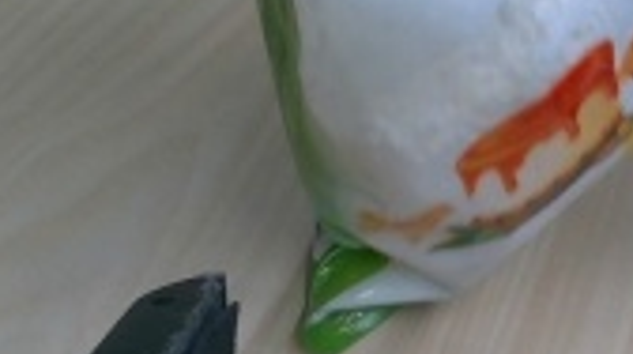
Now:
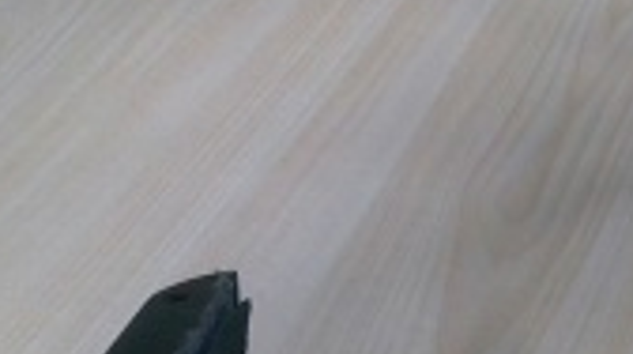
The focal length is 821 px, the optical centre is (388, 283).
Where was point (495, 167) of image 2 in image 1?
out of view
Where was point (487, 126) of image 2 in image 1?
out of view
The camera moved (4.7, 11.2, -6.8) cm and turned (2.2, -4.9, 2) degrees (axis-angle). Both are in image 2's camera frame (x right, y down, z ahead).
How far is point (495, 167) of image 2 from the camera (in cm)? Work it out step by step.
Match in image 1: out of view, so can't triangulate
Depth ≈ 23.0 cm
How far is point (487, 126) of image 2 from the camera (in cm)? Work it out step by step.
Match in image 1: out of view, so can't triangulate
Depth ≈ 24.0 cm
